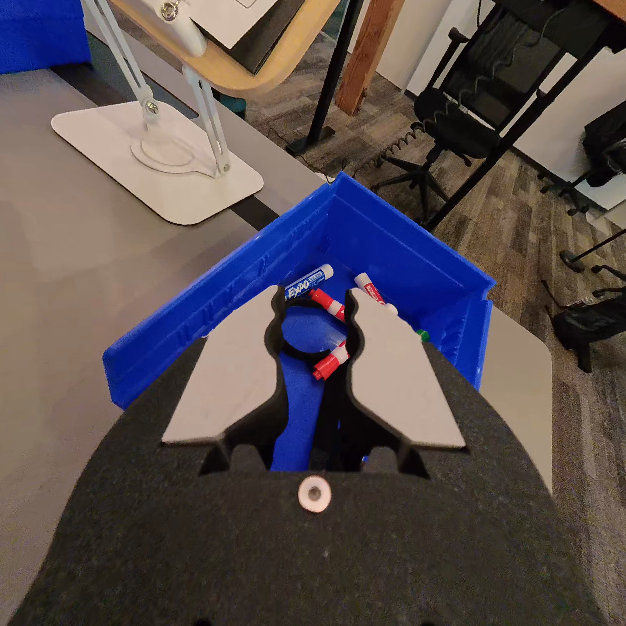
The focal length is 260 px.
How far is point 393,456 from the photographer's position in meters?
0.058

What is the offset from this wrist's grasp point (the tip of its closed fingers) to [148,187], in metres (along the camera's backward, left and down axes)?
(-0.178, 0.201, -0.142)

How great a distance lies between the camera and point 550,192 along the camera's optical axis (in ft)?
10.172

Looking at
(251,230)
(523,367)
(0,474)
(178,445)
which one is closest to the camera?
(178,445)

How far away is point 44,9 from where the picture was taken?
32.2cm

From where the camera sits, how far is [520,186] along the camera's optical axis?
9.340 feet

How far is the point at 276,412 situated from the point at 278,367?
0.046 feet

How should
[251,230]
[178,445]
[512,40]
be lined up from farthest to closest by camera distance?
[512,40] > [251,230] > [178,445]

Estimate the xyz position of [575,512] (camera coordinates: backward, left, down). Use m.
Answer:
(-1.134, -1.135, 0.861)

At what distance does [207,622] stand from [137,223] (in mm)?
349

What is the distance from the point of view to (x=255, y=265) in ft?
0.748

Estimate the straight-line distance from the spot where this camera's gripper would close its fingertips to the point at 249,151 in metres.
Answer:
0.394

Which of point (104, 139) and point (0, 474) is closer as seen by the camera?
point (0, 474)

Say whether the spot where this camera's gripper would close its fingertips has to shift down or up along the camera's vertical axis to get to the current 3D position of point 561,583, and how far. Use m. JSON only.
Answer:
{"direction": "down", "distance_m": 0.055}

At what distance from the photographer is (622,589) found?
103.4cm

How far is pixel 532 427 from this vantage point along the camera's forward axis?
33.8 centimetres

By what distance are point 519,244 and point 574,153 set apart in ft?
6.151

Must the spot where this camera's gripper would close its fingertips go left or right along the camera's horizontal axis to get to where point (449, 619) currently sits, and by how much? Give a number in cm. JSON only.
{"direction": "right", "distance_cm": 1.8}

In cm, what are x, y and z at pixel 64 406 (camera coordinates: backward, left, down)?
(-20.0, 18.9, 7.1)

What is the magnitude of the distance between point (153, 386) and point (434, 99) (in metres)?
1.939

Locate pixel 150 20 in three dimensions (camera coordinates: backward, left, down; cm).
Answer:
(-19.7, 12.1, -21.9)

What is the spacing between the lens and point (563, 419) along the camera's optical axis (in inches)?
54.19

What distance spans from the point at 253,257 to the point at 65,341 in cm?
17.3

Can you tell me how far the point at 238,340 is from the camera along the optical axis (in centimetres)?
9.0

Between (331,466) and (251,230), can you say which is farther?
(251,230)

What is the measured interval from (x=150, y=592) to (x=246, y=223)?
35.7cm

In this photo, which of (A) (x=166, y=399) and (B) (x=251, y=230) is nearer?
(A) (x=166, y=399)
